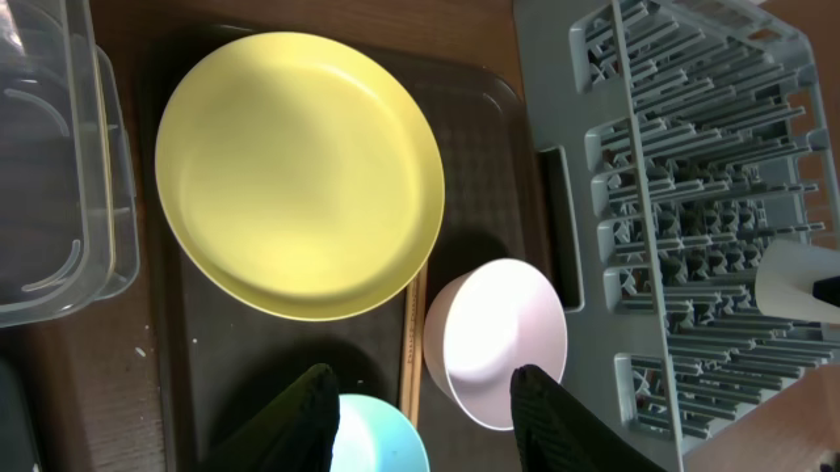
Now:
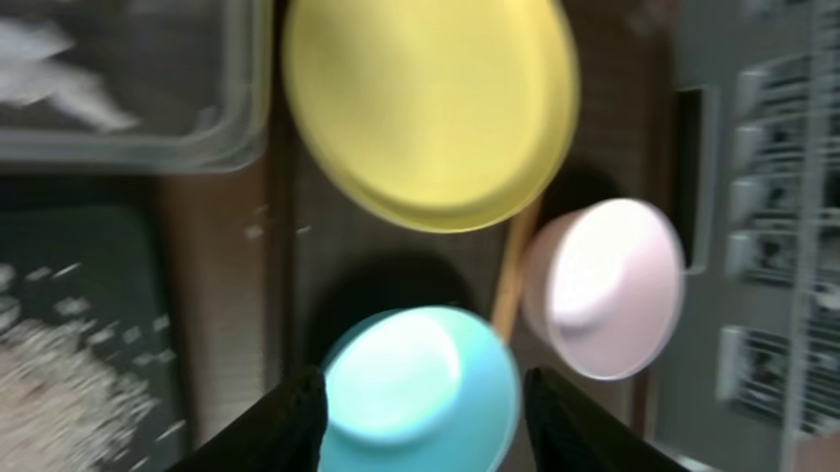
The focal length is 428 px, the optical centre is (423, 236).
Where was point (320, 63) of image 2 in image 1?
[195, 178]
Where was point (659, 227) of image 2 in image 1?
[540, 278]
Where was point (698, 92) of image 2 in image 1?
[557, 151]
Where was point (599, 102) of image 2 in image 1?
[472, 171]
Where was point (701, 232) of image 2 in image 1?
[579, 273]
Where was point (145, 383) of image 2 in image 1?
out of view
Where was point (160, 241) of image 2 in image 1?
[31, 383]
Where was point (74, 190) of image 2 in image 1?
out of view
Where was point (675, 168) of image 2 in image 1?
[550, 218]
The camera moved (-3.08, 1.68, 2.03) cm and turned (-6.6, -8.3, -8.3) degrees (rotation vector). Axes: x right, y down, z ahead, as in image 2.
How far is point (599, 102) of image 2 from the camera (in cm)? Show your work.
Same point in image 1: (472, 171)
Lens distortion: small
Corrected for the turn = (472, 171) rotated by (6.6, 8.3, 8.3) degrees = (551, 130)
Parallax in x = 551 - 599 = -48 px
Pixels from centre = 551 - 423 = 128 px
Depth = (focal length × move right - pixels from centre × move ahead) / parallax = (428 × (-3.08) - 128 × 2.03) / (-48) = (-1318.24 - 259.84) / (-48) = -1578.08 / (-48) = 32.9 cm
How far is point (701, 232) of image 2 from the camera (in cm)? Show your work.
Same point in image 1: (579, 273)
Lens distortion: small
Corrected for the turn = (579, 273) rotated by (6.6, 8.3, 8.3) degrees = (648, 253)
Parallax in x = 648 - 701 = -53 px
Pixels from centre = 648 - 423 = 225 px
Depth = (focal length × move right - pixels from centre × move ahead) / parallax = (428 × (-3.08) - 225 × 2.03) / (-53) = (-1318.24 - 456.75) / (-53) = -1774.99 / (-53) = 33.5 cm
